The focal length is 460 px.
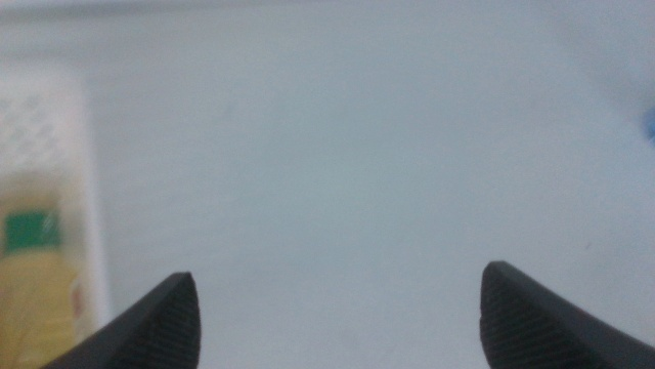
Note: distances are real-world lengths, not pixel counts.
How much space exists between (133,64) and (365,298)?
1.070ft

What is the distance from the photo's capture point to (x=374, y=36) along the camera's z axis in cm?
55.8

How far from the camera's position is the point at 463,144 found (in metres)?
0.520

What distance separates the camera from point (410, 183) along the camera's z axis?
1.583 ft

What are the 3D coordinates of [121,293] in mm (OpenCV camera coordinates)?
(-168, 89, 377)

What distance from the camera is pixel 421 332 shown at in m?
0.418

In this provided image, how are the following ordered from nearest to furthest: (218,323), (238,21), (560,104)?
(218,323), (238,21), (560,104)

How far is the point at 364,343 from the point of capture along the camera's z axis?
1.323 ft

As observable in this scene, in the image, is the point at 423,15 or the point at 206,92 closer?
the point at 206,92

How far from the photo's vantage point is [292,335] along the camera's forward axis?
0.393m

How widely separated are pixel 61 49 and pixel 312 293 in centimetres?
33.8

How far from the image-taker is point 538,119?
560 mm

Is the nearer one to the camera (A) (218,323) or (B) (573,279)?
(A) (218,323)

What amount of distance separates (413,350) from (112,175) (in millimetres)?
311

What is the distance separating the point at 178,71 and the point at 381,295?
303mm

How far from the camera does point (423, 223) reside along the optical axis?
1.526 feet

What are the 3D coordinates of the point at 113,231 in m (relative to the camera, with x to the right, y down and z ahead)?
(-0.184, 0.040, 0.397)
